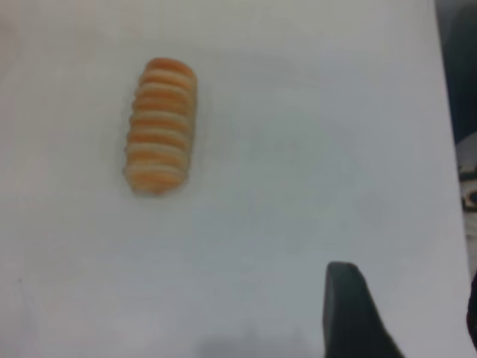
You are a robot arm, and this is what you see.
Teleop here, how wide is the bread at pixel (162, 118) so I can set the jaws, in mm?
~62 mm
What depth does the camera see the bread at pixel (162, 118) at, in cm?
~43.9 cm
